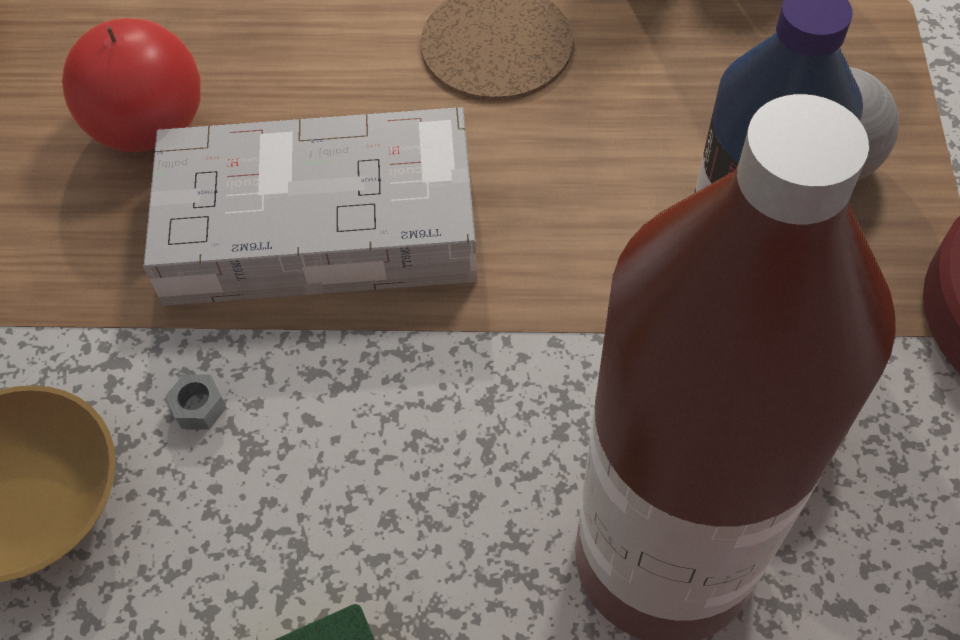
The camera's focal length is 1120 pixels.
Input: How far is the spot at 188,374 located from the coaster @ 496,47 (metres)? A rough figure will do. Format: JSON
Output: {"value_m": 0.29}
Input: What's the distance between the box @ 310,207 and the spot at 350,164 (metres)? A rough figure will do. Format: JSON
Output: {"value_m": 0.04}
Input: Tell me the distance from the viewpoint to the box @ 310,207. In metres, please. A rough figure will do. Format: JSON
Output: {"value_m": 0.61}
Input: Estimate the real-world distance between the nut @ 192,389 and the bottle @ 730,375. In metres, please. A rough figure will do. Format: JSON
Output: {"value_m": 0.36}
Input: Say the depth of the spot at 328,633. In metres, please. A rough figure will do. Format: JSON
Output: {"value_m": 0.50}
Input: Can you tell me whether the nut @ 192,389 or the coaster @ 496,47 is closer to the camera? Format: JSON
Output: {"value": "nut"}
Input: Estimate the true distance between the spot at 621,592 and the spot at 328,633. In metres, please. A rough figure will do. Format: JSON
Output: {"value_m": 0.13}
